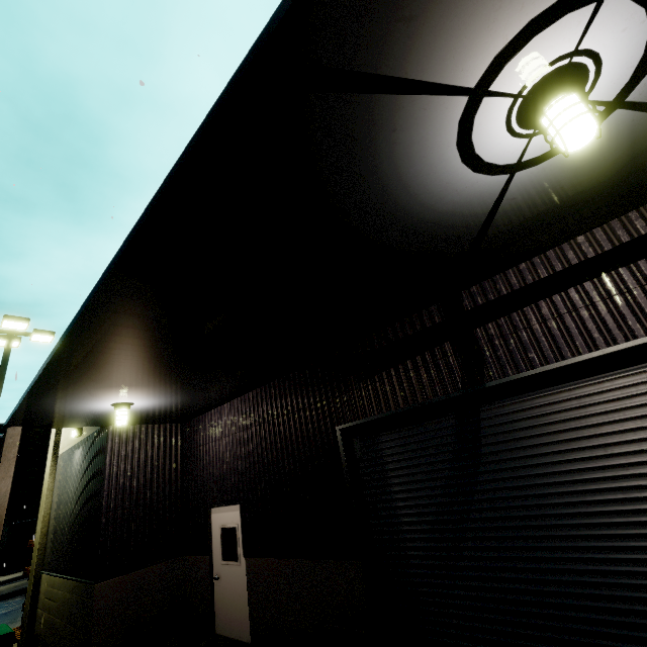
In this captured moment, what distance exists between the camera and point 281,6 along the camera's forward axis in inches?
61.9

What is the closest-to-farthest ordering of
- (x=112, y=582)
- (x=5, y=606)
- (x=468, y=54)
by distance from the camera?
1. (x=468, y=54)
2. (x=112, y=582)
3. (x=5, y=606)

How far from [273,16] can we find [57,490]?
1456cm

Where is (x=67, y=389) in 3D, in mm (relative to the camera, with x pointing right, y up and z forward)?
(-4369, -1129, 5516)

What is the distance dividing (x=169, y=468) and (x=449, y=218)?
31.4 ft

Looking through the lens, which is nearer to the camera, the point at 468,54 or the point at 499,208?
the point at 468,54

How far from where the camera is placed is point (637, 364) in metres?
3.60

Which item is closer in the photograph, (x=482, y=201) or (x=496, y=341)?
(x=482, y=201)

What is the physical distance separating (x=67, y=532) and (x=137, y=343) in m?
8.84

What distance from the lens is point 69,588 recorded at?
8195mm

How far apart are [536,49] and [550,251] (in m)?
2.84

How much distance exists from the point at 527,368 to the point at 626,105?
2.75m

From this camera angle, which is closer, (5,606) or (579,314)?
(579,314)

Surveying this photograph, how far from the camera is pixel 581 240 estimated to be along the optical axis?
3898mm

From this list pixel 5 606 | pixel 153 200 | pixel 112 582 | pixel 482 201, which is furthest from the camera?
pixel 5 606

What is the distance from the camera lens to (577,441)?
12.5ft

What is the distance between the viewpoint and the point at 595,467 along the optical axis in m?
3.66

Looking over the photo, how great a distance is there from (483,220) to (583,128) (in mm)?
1346

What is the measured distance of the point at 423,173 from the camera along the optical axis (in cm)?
258

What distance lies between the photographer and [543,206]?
326cm

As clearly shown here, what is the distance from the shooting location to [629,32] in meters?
1.89

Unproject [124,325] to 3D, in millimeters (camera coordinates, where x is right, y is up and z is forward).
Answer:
(-2394, -18, 3898)

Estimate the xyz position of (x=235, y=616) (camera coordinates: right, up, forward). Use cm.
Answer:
(-190, -627, 693)
